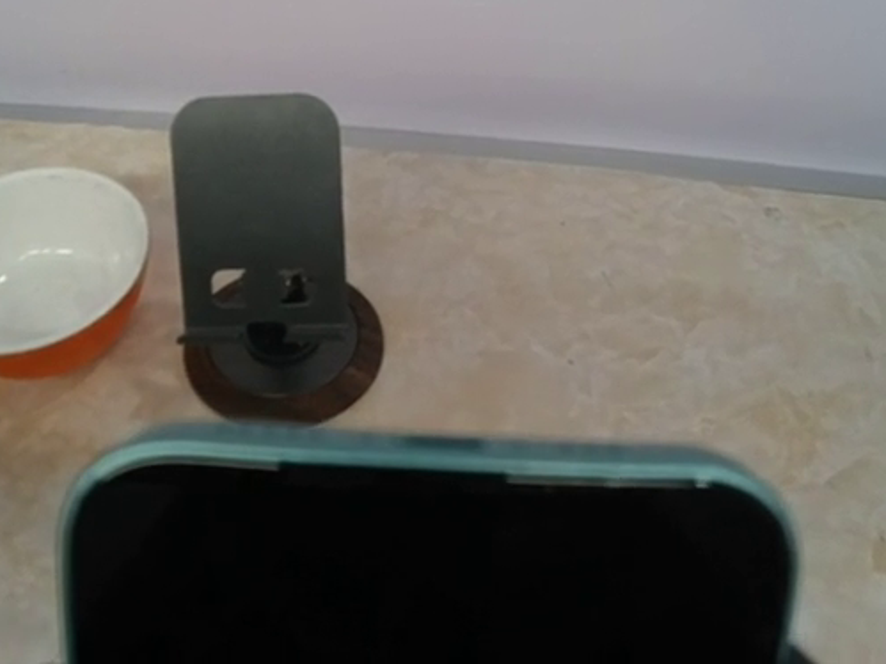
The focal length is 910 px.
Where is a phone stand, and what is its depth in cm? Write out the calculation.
Location: (286, 295)
Edges: (180, 263), (343, 256)
Size in the image = √((343 − 180)² + (263 − 256)²) = 163 px
Actual size ≈ 6.7 cm
Depth = focal length × actual size ÷ size in the image = 910 × 6.7 ÷ 163 = 37.4 cm
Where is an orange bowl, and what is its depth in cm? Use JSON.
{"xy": [22, 274], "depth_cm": 42.9}
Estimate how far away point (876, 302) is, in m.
0.452
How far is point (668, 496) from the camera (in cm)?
7.8
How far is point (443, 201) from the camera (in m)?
0.504
